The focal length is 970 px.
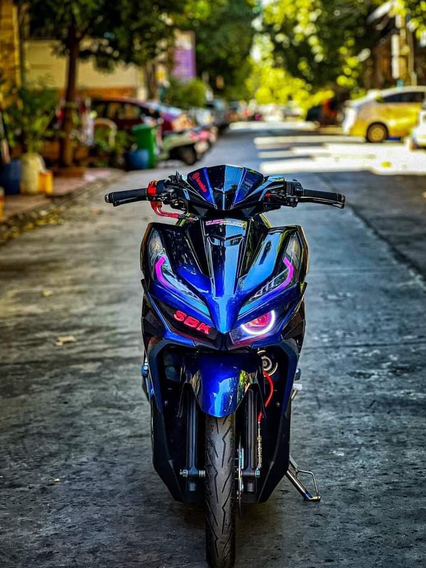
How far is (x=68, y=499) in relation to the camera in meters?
4.29

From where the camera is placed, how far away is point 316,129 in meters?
47.5

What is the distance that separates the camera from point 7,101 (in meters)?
22.7

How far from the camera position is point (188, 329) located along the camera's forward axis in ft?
11.4

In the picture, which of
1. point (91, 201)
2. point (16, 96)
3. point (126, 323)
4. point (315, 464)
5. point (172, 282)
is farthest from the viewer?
point (16, 96)

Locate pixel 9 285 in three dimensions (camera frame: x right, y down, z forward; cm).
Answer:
(-200, 2, 952)

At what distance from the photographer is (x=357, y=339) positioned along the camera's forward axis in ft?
22.5

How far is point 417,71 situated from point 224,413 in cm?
3733

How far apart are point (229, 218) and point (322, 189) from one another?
13.5 meters

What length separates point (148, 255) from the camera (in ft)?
12.2

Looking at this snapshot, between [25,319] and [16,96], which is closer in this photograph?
[25,319]

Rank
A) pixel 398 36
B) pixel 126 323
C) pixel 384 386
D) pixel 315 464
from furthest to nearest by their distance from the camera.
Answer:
pixel 398 36, pixel 126 323, pixel 384 386, pixel 315 464

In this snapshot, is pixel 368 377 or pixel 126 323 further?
pixel 126 323

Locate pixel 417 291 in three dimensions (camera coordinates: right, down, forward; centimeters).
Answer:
(178, 7, 844)

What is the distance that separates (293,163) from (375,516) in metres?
19.5

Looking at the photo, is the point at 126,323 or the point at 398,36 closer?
the point at 126,323

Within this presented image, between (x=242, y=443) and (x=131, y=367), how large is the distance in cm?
287

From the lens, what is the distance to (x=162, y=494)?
4.32 metres

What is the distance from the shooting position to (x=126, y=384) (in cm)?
603

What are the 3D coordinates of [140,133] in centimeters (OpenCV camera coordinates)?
(-180, -377, 2419)

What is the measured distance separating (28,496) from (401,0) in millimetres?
25334

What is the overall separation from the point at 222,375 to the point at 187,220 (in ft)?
2.52

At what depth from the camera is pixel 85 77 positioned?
1402 inches
